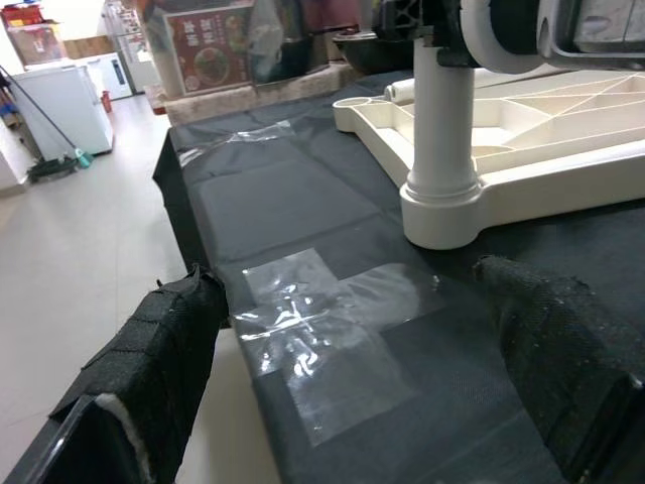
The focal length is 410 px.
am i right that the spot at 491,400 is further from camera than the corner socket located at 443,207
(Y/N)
N.
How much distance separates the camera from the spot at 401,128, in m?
The camera is 0.476 m from the spot at 401,128.
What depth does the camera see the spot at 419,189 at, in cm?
26.1 cm or so.
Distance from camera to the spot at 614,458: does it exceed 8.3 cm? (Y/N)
N.
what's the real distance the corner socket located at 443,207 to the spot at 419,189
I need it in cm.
Estimated: 1.9 cm.
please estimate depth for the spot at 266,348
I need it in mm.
It's about 225 mm away.
